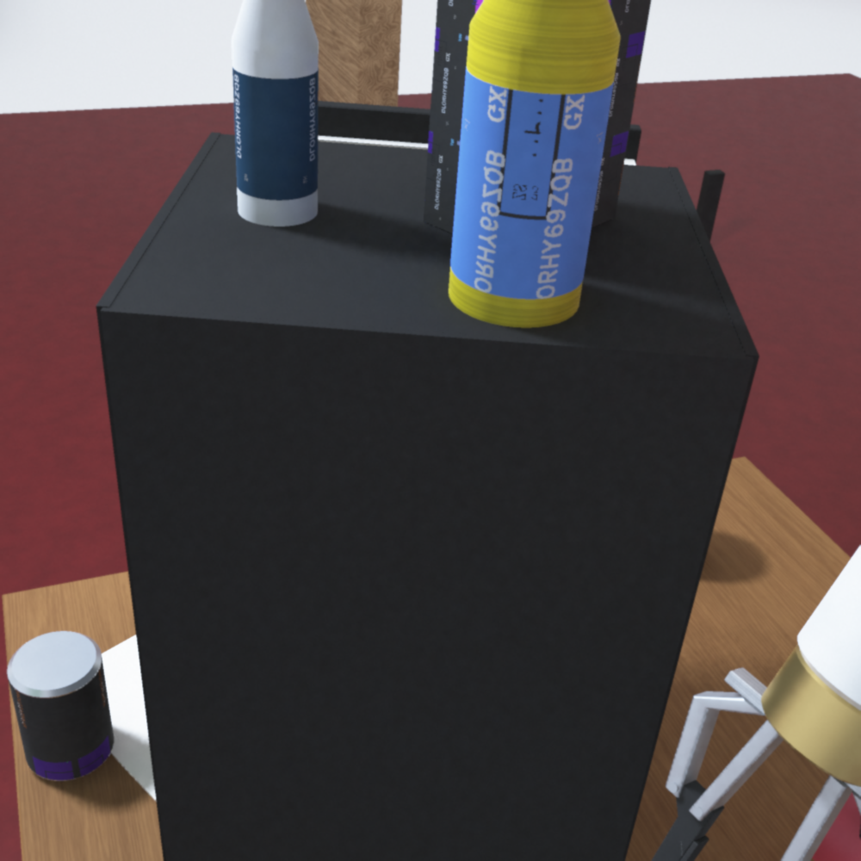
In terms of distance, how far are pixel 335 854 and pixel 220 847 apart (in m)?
0.076

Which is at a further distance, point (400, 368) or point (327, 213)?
point (327, 213)

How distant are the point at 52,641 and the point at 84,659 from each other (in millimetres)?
36

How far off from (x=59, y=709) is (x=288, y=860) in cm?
25.7

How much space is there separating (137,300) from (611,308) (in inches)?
9.01

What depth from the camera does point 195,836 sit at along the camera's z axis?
27.90 inches

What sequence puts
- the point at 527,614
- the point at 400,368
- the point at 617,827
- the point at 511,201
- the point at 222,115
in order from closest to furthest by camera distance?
the point at 511,201 < the point at 400,368 < the point at 527,614 < the point at 617,827 < the point at 222,115

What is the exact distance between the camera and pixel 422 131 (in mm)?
808

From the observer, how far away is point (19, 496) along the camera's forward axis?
253.1cm

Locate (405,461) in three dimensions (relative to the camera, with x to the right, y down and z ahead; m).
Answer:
(-0.012, 0.015, 0.535)

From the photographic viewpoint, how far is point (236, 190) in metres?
0.628

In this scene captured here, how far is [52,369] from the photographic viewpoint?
3.011 metres

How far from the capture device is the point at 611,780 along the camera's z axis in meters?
0.661

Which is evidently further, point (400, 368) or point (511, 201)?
point (400, 368)

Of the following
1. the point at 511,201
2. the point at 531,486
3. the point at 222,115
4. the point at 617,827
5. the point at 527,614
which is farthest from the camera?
the point at 222,115

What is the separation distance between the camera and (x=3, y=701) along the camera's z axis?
2.017 m

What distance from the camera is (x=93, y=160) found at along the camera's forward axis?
437.6cm

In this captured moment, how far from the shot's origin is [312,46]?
54.8 cm

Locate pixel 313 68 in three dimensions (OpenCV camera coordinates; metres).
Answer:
(-0.060, -0.187, 0.555)

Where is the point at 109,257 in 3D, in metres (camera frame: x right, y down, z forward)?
(-1.084, -0.584, 3.631)

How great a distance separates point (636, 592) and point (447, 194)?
0.239 m

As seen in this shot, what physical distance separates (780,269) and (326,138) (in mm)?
3389

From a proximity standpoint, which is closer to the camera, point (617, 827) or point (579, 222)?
point (579, 222)
